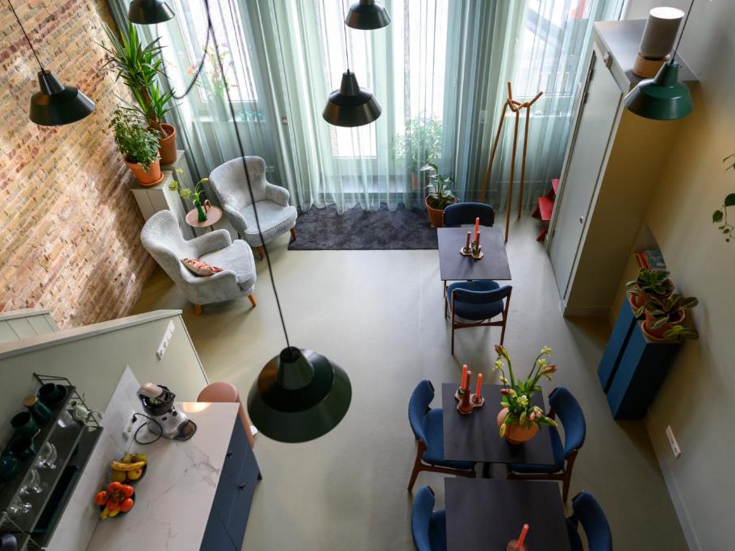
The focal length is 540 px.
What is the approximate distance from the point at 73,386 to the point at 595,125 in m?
4.31

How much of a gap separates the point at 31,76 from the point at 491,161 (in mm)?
4430

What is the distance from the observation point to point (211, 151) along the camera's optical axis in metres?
6.67

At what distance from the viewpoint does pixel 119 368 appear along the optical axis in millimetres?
3456

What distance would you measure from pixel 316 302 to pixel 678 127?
11.8 ft

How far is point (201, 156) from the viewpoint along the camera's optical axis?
6.66 meters

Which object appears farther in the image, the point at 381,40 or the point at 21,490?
the point at 381,40

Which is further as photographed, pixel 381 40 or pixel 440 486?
pixel 381 40

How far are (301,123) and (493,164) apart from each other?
2339mm

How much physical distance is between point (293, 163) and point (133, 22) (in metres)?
2.60

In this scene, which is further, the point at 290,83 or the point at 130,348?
the point at 290,83

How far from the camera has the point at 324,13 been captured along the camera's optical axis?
5525 millimetres

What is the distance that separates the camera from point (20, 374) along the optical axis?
285 centimetres

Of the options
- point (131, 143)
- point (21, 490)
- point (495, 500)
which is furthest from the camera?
point (131, 143)

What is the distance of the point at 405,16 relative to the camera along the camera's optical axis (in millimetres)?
5463

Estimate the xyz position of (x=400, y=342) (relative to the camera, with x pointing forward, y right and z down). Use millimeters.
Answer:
(5178, 319, 644)

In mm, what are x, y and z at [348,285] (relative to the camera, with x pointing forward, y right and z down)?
(5868, -201, 114)

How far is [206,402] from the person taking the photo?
377 cm

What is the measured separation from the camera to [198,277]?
531cm

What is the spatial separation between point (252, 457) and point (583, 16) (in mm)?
5159

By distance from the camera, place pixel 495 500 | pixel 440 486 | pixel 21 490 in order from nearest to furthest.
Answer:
pixel 21 490, pixel 495 500, pixel 440 486

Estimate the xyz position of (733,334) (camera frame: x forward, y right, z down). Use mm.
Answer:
(3150, 2147, 345)

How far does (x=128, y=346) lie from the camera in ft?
11.6
